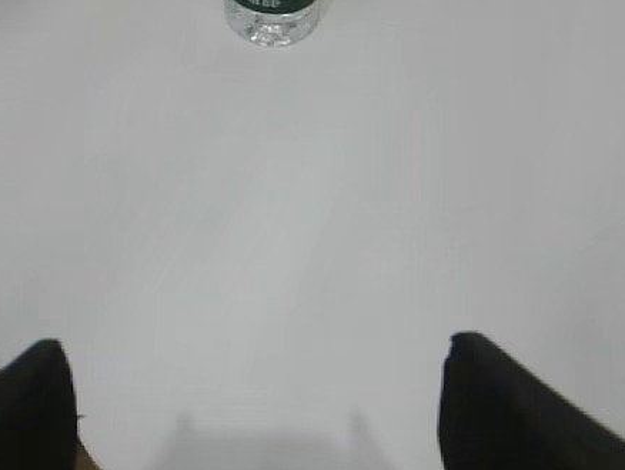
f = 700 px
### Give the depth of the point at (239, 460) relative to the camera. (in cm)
~27.7 centimeters

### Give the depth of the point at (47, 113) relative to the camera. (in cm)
~37.2 centimeters

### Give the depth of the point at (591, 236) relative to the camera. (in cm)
~35.3 centimeters

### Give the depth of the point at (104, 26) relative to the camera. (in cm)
~41.6 centimeters

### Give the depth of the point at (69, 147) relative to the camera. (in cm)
~36.0 centimeters

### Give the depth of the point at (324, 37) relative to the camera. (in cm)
~42.4 centimeters

